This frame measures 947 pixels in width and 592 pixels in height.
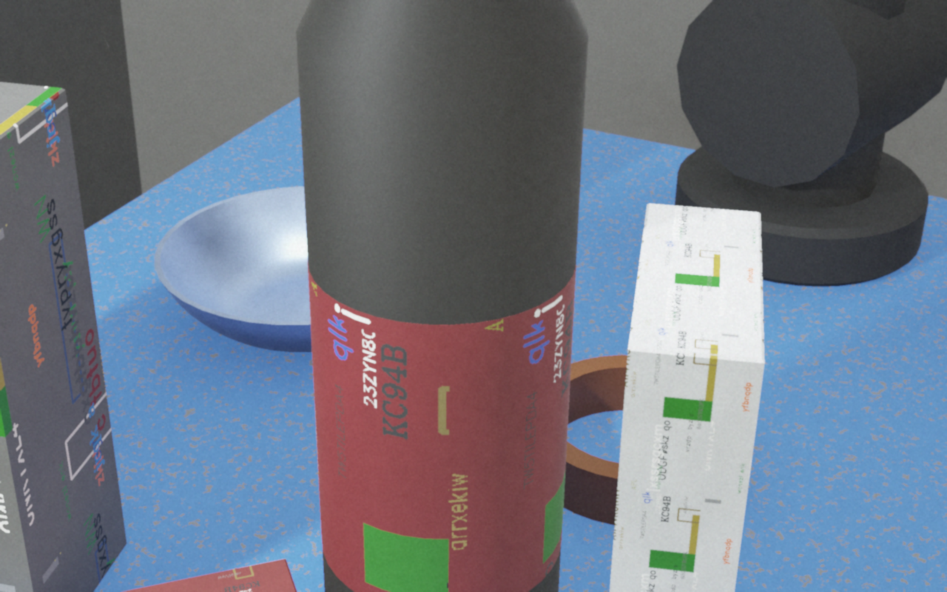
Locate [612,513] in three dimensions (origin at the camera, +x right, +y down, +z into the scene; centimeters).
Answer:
(5.7, 9.0, 59.5)

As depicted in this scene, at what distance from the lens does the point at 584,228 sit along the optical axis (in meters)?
0.836

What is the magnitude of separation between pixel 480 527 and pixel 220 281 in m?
0.321

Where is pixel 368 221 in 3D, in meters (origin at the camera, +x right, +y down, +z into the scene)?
(-0.031, -0.022, 0.423)

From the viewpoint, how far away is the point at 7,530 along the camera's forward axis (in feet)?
1.628

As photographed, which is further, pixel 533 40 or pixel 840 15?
pixel 840 15

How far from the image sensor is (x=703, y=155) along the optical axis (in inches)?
33.18

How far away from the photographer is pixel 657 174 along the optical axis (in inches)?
35.56

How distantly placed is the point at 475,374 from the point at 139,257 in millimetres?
403

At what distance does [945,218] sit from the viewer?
85.3cm

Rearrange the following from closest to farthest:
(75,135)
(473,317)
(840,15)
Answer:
(473,317)
(840,15)
(75,135)

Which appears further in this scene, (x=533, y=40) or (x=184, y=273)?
(x=184, y=273)

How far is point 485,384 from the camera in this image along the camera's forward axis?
1.468 ft

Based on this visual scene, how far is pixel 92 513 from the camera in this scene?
54.7 centimetres

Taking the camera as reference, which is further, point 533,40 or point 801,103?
point 801,103

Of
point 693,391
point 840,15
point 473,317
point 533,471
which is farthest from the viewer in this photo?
point 840,15

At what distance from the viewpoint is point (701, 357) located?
15.19 inches

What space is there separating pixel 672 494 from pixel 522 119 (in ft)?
0.377

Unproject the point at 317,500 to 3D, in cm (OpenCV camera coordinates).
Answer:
(-6.6, 8.7, 61.0)

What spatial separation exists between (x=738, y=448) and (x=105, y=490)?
0.270 metres

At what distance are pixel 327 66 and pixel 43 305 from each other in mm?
149

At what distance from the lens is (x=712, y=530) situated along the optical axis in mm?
413

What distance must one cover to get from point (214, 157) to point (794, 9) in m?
0.386
